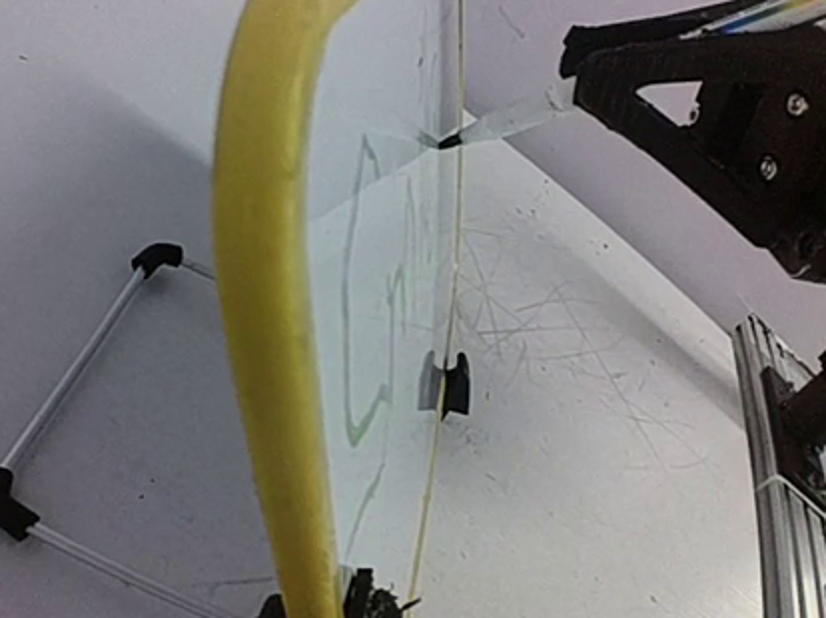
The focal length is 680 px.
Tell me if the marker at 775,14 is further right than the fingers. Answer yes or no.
yes

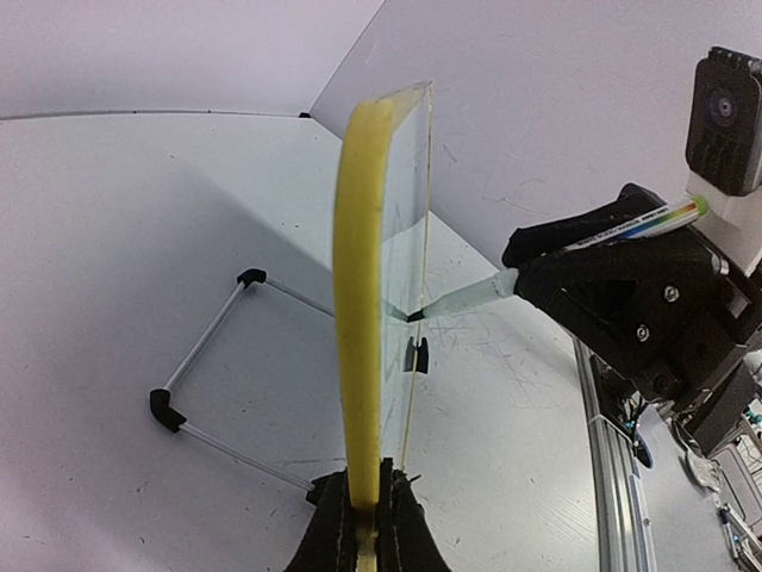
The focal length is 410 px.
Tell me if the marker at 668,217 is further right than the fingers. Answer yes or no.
yes

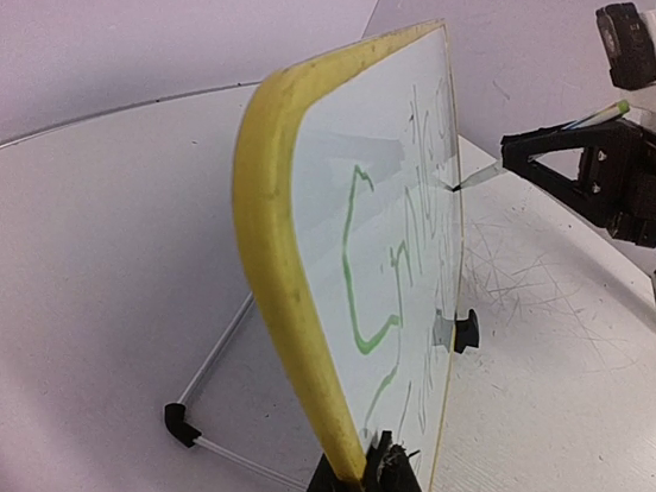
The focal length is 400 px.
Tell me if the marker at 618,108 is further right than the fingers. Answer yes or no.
yes

